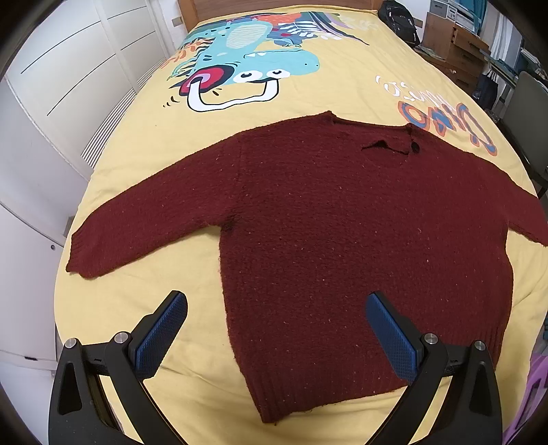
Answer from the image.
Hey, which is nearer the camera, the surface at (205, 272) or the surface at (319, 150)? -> the surface at (205, 272)
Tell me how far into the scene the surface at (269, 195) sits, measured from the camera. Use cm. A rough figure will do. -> 28 cm
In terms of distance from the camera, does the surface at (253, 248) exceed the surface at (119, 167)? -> no
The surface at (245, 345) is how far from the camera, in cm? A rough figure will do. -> 21 cm
